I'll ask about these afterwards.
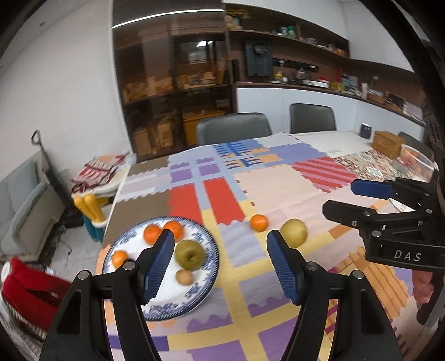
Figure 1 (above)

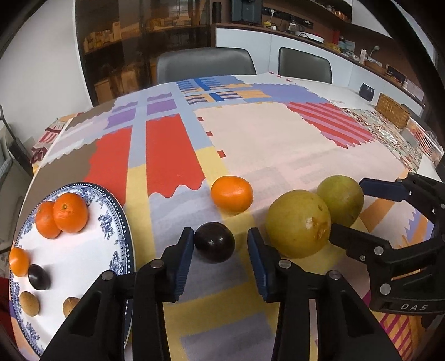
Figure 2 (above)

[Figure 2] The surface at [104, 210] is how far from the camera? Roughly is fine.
13 cm

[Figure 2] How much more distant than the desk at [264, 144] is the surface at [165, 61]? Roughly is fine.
21 cm

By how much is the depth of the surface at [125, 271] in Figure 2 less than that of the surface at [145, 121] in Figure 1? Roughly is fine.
110 cm

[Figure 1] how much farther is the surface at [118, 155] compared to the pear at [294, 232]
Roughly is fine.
110 cm

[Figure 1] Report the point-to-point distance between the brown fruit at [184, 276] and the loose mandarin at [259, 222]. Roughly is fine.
16 cm

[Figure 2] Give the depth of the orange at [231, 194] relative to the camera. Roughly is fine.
13 cm

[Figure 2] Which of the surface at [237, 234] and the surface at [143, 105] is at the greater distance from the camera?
the surface at [143, 105]

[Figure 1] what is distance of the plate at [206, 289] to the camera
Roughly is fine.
21 cm

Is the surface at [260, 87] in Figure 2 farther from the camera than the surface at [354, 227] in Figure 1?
yes

